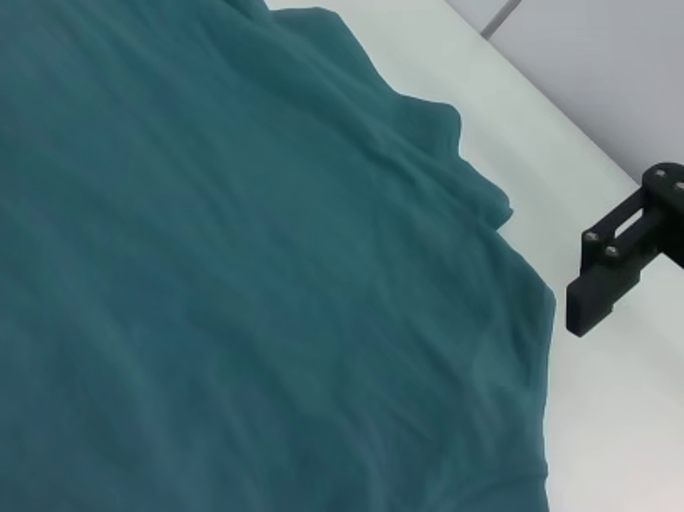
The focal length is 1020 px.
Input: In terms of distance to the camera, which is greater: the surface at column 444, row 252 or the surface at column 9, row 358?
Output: The surface at column 444, row 252
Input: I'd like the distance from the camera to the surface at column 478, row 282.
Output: 502 mm
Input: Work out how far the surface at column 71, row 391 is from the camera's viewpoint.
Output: 300 mm
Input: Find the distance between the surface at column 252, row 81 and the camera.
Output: 502 mm
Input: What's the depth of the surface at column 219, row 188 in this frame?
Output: 421 mm
